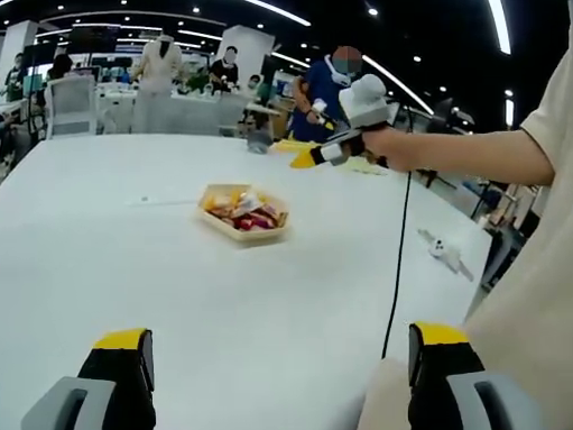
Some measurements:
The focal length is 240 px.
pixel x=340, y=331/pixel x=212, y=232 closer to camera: Pixel x=340, y=331
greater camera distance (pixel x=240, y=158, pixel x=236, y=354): Pixel x=240, y=158
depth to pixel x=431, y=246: 681 mm
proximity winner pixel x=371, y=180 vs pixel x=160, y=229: Pixel x=160, y=229
